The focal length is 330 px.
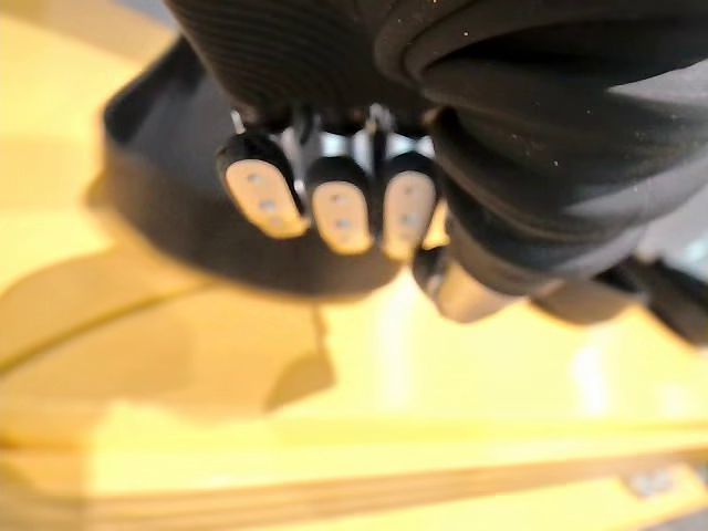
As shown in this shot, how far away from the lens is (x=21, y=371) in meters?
0.08

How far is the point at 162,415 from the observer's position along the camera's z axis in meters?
0.09

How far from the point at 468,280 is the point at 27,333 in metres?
0.11

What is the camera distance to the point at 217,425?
0.298 ft

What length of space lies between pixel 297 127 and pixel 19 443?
9.6 centimetres

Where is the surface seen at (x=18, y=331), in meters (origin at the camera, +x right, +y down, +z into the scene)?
(-0.087, 0.014, 0.083)

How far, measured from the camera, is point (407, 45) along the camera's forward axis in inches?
2.24

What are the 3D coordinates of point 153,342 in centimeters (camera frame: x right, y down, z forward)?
(-6.2, 2.0, 9.8)

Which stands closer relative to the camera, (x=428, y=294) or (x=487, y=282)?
(x=487, y=282)

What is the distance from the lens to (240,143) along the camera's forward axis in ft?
0.29

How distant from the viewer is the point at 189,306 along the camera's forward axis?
0.366 feet

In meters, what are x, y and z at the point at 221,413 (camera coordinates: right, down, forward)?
(-0.040, 0.039, 0.094)

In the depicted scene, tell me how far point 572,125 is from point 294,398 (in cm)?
9.9

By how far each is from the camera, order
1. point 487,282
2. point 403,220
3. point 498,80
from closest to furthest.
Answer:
point 498,80, point 487,282, point 403,220

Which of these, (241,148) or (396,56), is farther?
(241,148)

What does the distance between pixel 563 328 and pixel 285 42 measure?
10.27 inches

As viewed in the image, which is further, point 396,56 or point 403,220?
point 403,220

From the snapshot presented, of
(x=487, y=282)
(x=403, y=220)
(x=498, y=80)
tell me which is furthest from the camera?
(x=403, y=220)

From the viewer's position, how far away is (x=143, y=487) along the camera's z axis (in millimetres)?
76

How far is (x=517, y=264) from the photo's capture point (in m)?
0.06

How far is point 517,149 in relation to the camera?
0.166 ft

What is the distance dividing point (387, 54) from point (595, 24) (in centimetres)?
3.4
